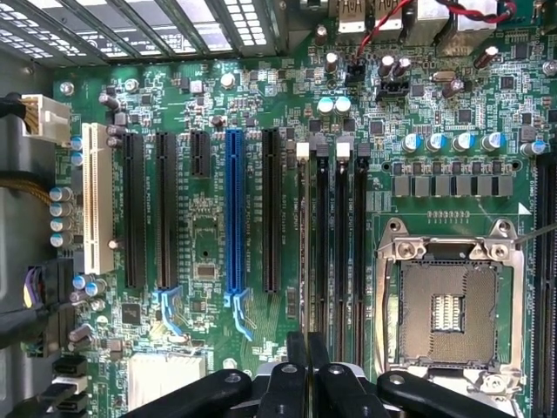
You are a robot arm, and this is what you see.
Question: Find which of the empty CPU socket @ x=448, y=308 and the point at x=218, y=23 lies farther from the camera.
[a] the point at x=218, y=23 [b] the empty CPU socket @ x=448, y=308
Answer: b

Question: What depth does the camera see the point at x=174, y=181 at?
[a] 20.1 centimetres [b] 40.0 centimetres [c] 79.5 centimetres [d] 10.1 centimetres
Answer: a

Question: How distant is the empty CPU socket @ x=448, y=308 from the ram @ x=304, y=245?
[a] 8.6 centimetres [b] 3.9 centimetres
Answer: a

